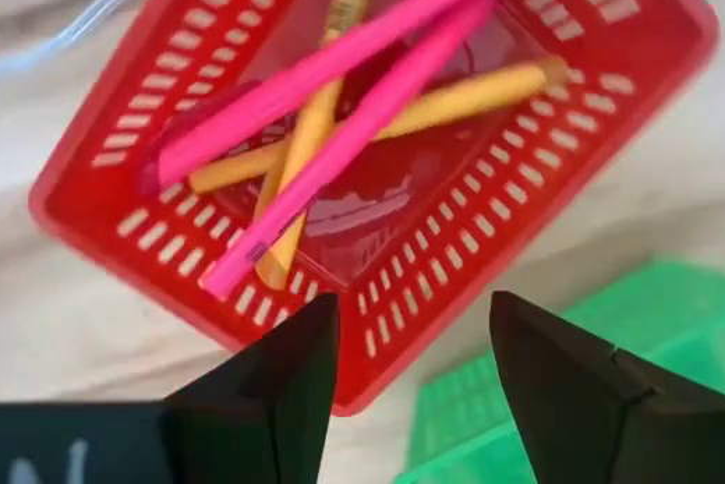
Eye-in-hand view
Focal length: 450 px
Q1. Suppose I mirror this picture across its horizontal axis. Would the yellow marker located at (x=490, y=91) then appear on the left or right?
A1. right

Q2. After the pink marker located at (x=276, y=98) and the yellow marker located at (x=490, y=91) trade places, the yellow marker located at (x=490, y=91) ends up on which side of where it started in the image, right or left?
A2. left

